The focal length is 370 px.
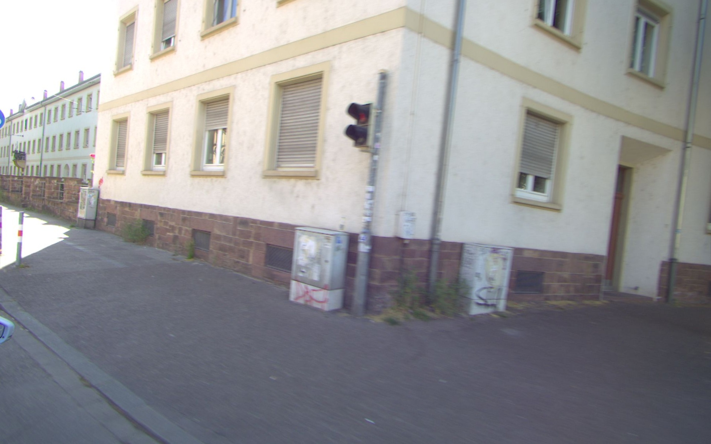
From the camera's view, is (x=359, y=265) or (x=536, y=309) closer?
(x=359, y=265)

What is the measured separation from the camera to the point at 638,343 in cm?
537

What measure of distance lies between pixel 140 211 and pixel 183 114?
120 inches

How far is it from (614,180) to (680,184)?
2456 millimetres

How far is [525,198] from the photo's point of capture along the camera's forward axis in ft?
22.7

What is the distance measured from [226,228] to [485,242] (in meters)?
4.99

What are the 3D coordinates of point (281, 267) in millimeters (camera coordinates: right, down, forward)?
(-1309, 597, 6363)

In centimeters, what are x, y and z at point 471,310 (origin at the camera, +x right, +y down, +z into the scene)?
(177, 117, 564)

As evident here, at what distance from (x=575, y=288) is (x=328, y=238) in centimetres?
548

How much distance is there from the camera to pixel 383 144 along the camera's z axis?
16.7 feet

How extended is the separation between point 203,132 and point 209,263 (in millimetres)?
2937

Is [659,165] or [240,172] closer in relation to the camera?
[240,172]

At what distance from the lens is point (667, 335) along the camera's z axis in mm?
6007

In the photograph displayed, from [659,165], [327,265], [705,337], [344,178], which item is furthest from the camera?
[659,165]

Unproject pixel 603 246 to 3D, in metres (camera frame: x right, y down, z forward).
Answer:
(5.29, 0.30, 7.84)

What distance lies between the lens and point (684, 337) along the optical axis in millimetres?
5983

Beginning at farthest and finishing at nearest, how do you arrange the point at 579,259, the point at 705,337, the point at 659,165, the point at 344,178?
1. the point at 659,165
2. the point at 579,259
3. the point at 705,337
4. the point at 344,178

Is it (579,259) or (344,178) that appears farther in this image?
(579,259)

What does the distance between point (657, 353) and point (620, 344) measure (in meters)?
0.42

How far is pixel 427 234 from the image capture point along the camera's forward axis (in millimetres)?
5522

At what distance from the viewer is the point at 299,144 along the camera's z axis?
6408mm

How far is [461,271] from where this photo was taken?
5896 mm

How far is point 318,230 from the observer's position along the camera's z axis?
18.9ft
